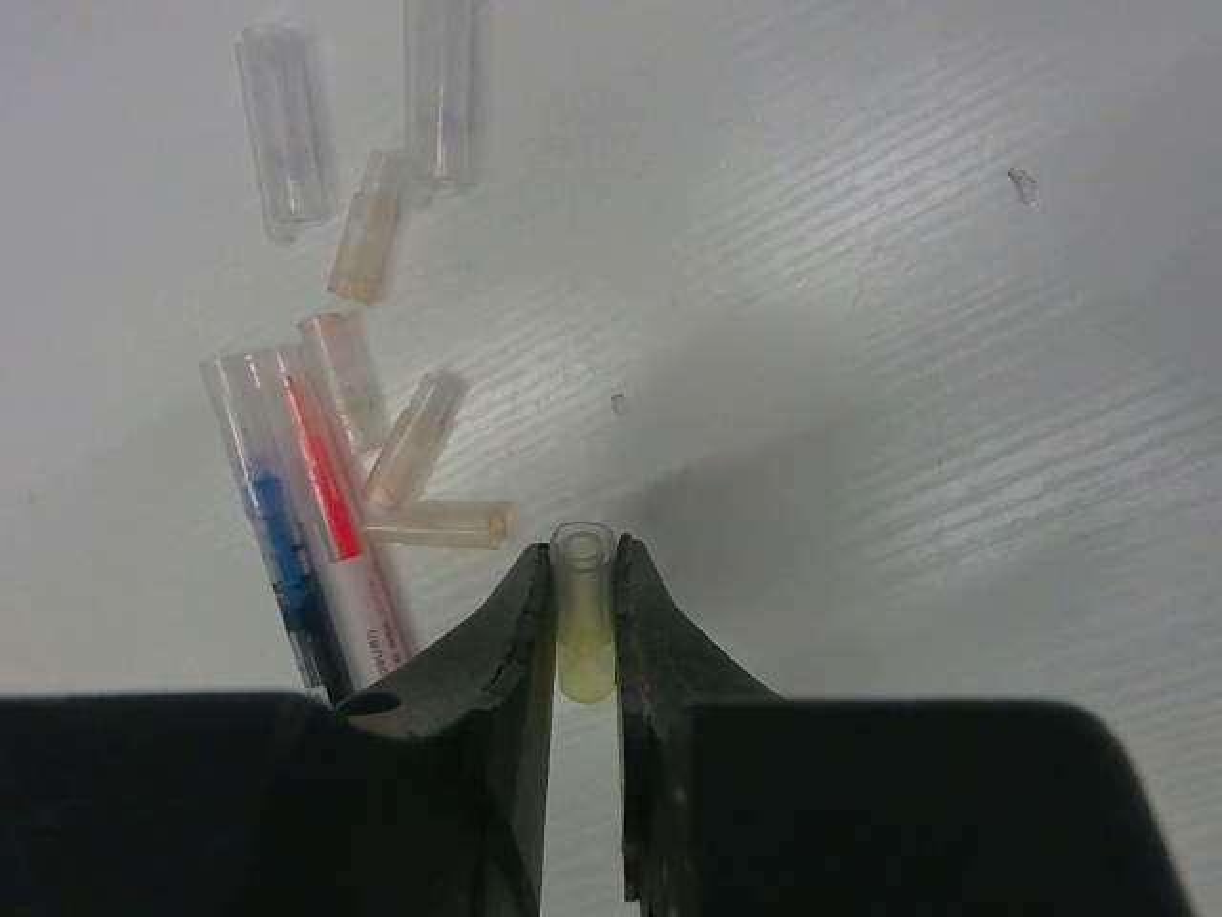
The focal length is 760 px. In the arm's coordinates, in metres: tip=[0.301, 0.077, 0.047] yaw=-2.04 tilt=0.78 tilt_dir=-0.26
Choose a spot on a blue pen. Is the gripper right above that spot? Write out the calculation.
Blue pen: pixel (231, 377)
Spot straight below the gripper: (592, 556)
Offset right in the picture ≈ -0.094 m
Offset up in the picture ≈ 0.037 m
Picture right, in the arm's axes = (cos(yaw), sin(yaw)) = (cos(-2.04), sin(-2.04)) = (-0.452, -0.892)
Picture up, in the arm's axes = (-sin(yaw), cos(yaw)) = (0.892, -0.452)
Move = offset right * picture right + offset up * picture up = -0.094 * (-0.452, -0.892) + 0.037 * (0.892, -0.452) = (0.075, 0.067) m
Goal = tip + move = (0.301, 0.077) + (0.075, 0.067) = (0.376, 0.144) m
Length of the move = sqrt(0.075^2 + 0.067^2) = 0.101 m
Lined up (within 0.02 m)? 0.101 >= 0.02, so no
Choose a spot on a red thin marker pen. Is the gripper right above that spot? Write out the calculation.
Red thin marker pen: pixel (358, 600)
Spot straight below the gripper: (592, 556)
Offset right in the picture ≈ -0.065 m
Offset up in the picture ≈ -0.018 m
Picture right, in the arm's axes = (cos(yaw), sin(yaw)) = (cos(-2.04), sin(-2.04)) = (-0.452, -0.892)
Picture up, in the arm's axes = (-sin(yaw), cos(yaw)) = (0.892, -0.452)
Move = offset right * picture right + offset up * picture up = -0.065 * (-0.452, -0.892) + (-0.018) * (0.892, -0.452) = (0.013, 0.066) m
Goal = tip + move = (0.301, 0.077) + (0.013, 0.066) = (0.314, 0.143) m
Length of the move = sqrt(0.013^2 + 0.066^2) = 0.067 m
Lined up (within 0.02 m)? 0.067 >= 0.02, so no
